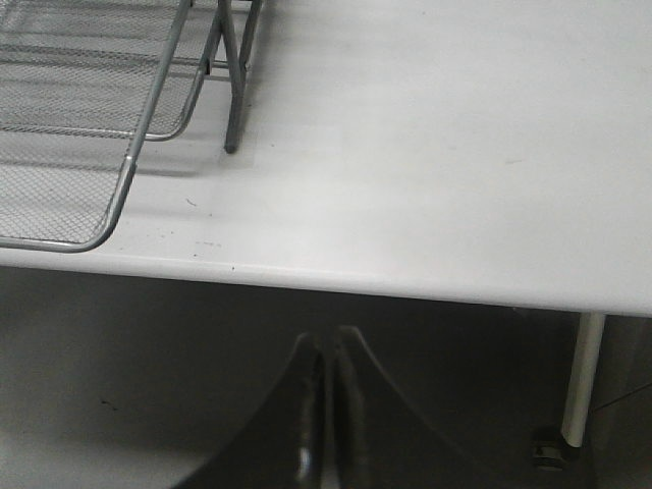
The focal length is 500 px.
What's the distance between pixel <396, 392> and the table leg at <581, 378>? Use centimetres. Around 70.6 cm, point to point.
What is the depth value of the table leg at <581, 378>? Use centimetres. Looks like 68.3 cm.
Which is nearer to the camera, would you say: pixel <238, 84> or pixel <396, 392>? That would be pixel <396, 392>.
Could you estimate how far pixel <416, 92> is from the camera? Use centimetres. Depth: 47.4 cm.
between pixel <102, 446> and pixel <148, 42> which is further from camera Pixel <102, 446> sits farther back.
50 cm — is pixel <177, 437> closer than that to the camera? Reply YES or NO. NO
